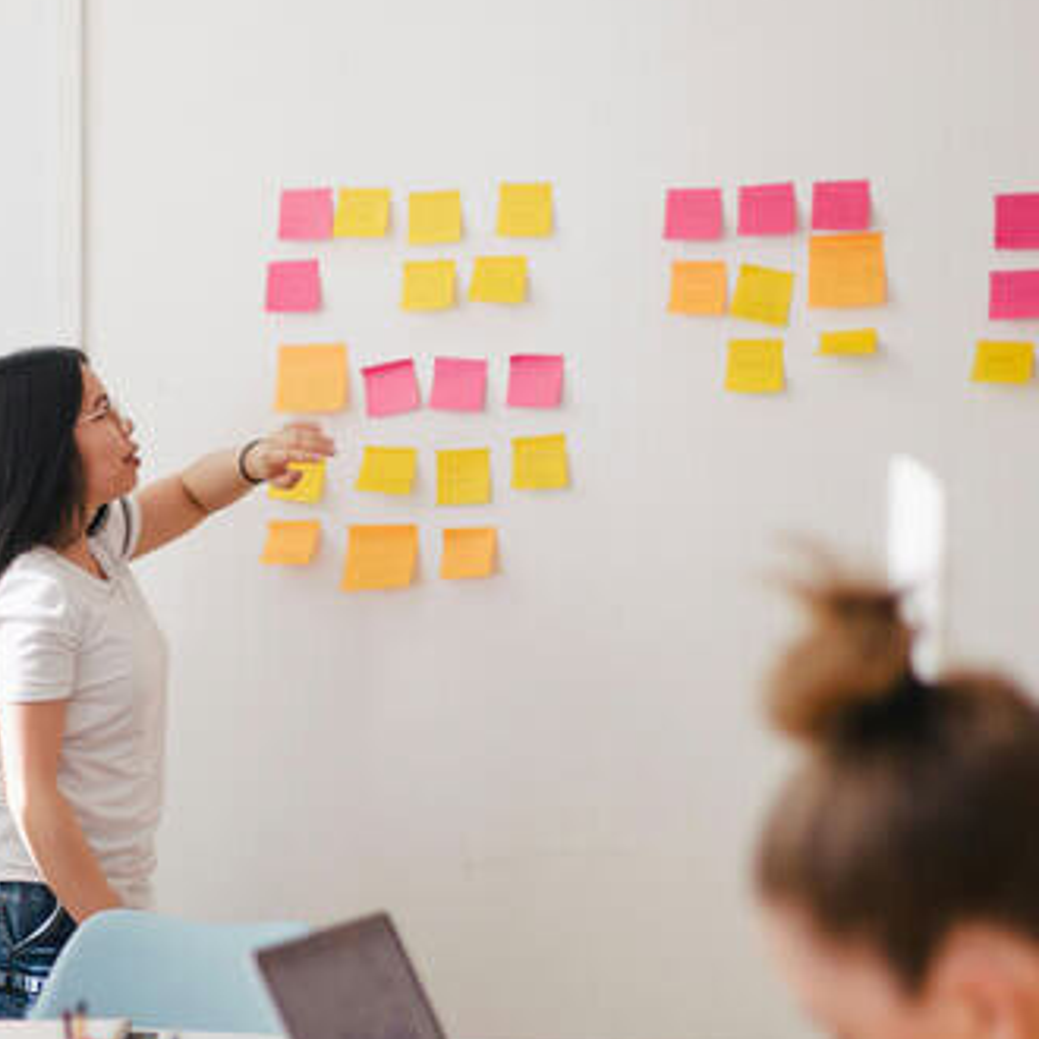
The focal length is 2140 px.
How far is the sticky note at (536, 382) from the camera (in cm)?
335.0
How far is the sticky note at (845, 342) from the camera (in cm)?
323.2
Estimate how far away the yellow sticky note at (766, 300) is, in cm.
326.2
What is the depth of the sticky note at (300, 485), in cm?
344.4
